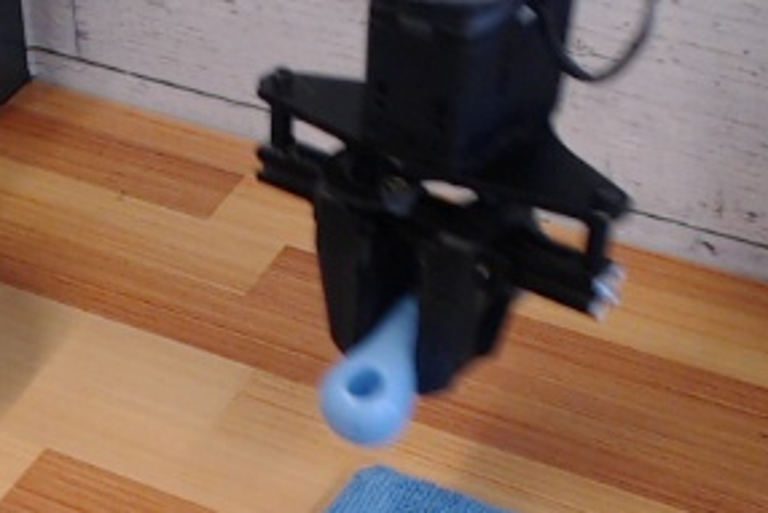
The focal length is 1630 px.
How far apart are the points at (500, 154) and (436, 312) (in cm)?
4.1
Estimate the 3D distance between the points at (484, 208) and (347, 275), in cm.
4.2
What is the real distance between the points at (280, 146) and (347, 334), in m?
0.05
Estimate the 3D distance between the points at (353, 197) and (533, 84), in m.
0.05
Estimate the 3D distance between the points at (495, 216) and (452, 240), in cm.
1.1
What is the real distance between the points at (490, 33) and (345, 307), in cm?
8.4
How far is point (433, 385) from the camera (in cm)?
41.2
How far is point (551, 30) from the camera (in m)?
0.38
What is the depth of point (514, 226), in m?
0.39
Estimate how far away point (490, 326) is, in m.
0.42
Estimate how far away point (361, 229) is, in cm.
40.3
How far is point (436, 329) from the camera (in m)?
0.40
